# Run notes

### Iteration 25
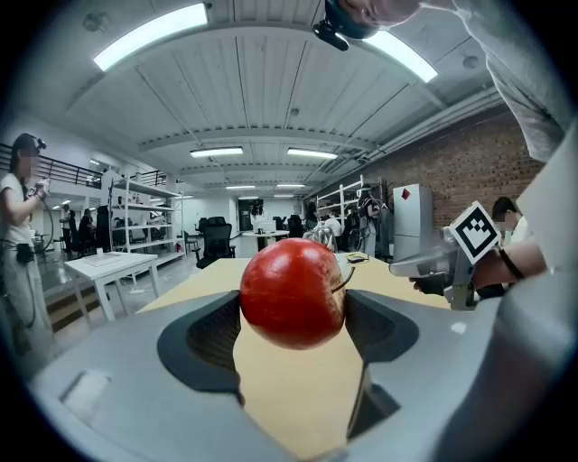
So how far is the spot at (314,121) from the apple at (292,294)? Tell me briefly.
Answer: roughly 2.95m
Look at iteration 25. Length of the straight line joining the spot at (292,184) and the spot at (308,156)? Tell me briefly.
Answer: Looks like 1.32m.

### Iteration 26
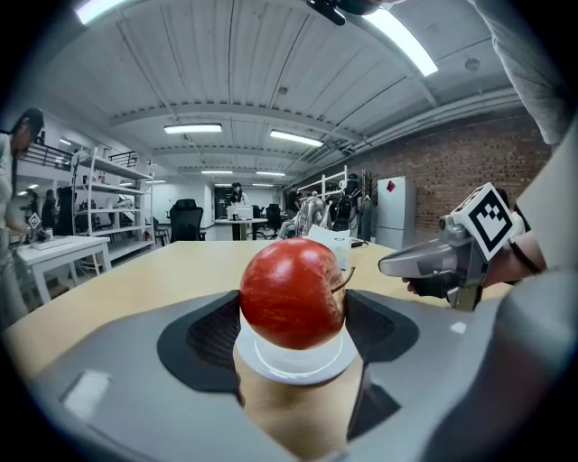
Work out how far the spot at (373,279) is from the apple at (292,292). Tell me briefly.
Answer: approx 0.29m

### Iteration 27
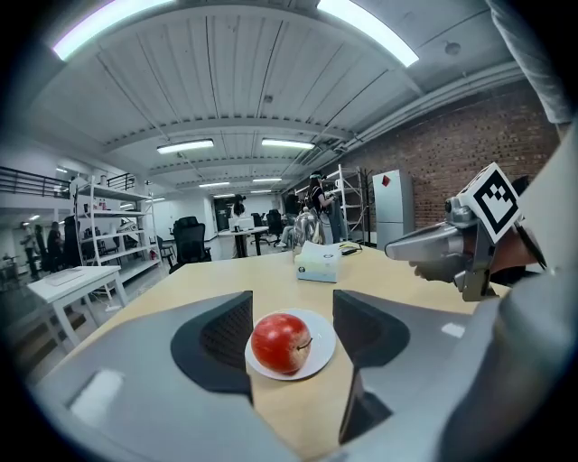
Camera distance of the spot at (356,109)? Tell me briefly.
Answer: Roughly 1.94m from the viewpoint.
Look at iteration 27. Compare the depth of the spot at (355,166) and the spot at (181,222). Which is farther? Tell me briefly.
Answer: It's the spot at (355,166).
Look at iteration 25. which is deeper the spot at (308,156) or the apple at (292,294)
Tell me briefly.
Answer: Looks like the spot at (308,156).
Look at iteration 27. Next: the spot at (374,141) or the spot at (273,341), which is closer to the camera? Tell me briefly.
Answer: Pretty sure it's the spot at (273,341).
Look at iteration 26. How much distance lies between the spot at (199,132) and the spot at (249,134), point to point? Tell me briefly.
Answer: Close to 1.21m.
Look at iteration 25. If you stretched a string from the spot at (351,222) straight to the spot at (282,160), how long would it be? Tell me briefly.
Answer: Somewhere around 2.76m.
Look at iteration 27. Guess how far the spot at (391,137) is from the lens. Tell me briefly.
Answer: Estimated at 2.05m.
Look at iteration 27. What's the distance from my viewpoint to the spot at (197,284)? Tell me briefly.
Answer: About 0.41m.
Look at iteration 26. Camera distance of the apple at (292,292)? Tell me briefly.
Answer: Roughly 0.07m.
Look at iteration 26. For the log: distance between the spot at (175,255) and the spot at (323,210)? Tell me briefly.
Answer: About 0.56m apart.
